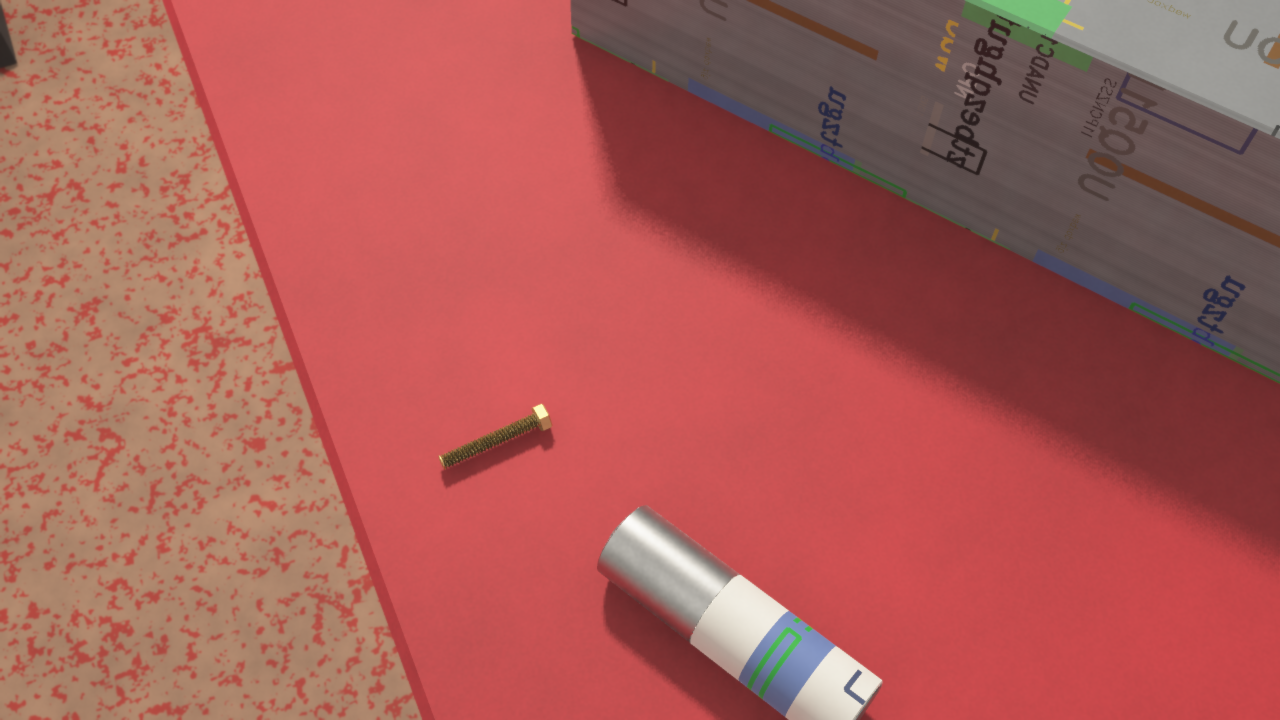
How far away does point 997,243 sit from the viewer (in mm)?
271

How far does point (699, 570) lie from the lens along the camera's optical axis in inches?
8.54

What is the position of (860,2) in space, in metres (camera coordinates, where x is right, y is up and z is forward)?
(0.041, 0.067, 0.244)

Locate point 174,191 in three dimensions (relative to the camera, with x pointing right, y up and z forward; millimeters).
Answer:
(-518, 188, 1450)

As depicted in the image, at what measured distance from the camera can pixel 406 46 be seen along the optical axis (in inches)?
11.76

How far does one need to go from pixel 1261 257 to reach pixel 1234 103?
0.106ft

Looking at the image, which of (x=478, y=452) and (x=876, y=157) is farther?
(x=876, y=157)

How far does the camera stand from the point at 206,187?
1454 mm

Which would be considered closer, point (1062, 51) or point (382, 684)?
point (1062, 51)

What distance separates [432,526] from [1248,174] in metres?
0.155

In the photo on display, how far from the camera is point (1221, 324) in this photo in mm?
251

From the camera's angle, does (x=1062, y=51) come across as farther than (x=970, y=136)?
No

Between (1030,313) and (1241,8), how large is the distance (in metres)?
0.068

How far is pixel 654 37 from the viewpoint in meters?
0.285

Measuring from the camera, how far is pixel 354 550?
4.028ft

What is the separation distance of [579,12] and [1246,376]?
0.160 meters

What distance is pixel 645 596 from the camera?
21.9 cm
